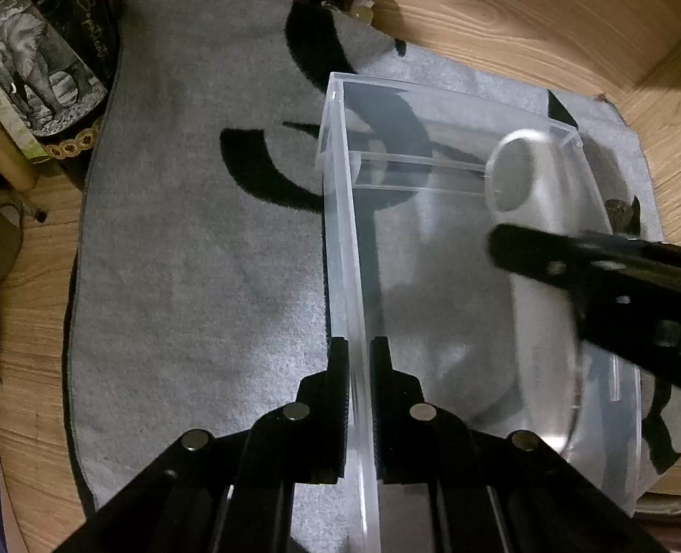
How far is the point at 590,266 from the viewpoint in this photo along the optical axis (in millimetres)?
79

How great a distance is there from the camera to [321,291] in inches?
6.67

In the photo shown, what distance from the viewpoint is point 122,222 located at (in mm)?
156

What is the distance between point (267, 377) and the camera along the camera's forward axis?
0.499ft

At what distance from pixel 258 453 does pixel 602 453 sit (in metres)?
0.183

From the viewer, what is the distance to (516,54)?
0.855 ft

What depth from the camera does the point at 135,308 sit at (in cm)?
14.9

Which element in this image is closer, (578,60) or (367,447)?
(367,447)

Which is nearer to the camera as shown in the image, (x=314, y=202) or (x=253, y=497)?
(x=253, y=497)

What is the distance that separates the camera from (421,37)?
0.253 m

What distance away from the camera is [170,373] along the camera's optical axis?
0.471 feet

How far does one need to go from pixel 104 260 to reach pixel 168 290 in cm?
4.6

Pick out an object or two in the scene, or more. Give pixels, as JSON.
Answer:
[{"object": "clear rectangular plastic bin", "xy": [345, 251]}]

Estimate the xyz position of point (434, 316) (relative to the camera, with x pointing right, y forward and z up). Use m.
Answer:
(0.052, 0.177, -0.023)

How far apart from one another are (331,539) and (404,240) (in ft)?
0.568

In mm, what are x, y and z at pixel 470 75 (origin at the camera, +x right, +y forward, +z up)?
(109, 228, 172)

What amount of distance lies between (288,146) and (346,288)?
12.3cm

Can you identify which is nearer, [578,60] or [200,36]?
[200,36]
